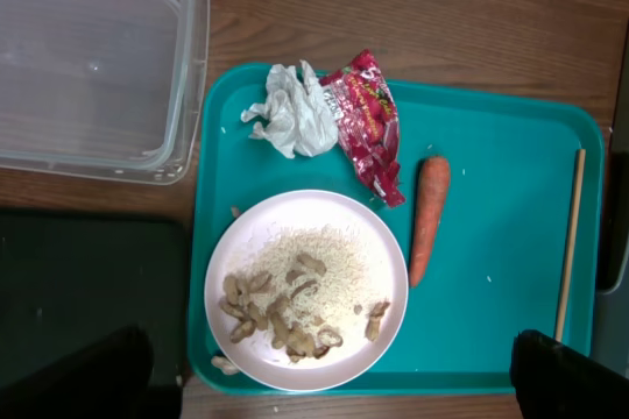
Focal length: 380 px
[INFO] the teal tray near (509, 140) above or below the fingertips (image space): above
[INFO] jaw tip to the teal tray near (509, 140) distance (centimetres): 37.2
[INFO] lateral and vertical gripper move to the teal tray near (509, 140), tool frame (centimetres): right 18.6, down 3.6
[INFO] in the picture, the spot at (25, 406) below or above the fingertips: below
